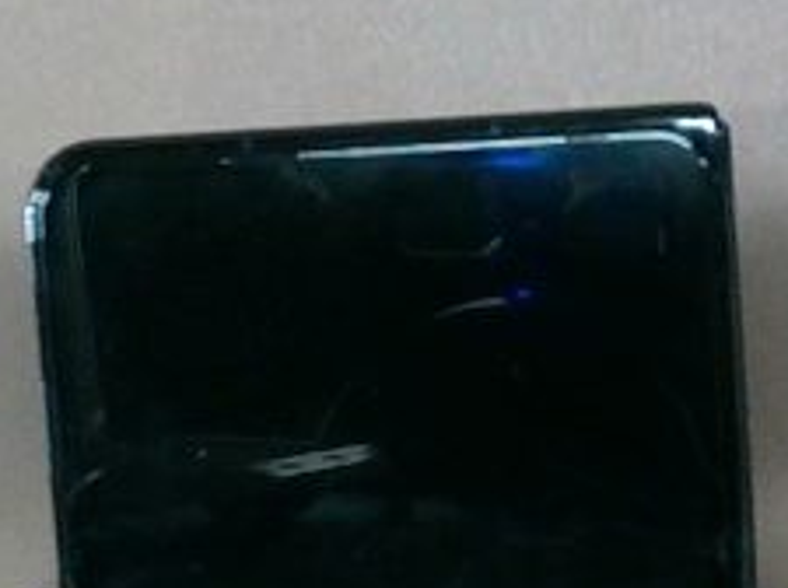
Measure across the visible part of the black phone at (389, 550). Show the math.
Physical size ≈ 6.9 cm
Opposite edges: (62, 569), (751, 530)
Size in the image = √((751 − 62)² + (569 − 530)²) = 690 px
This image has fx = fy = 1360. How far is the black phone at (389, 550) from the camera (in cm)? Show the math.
Distance from the camera = focal length × physical size / size in the image = 1360 × 6.9 / 690 = 13.6 cm
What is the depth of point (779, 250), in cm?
15.3
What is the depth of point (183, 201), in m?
0.133
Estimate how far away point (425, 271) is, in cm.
13.2
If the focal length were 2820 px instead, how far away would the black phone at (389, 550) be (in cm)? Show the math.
Distance from the camera = focal length × physical size / size in the image = 2820 × 6.9 / 690 = 28.2 cm
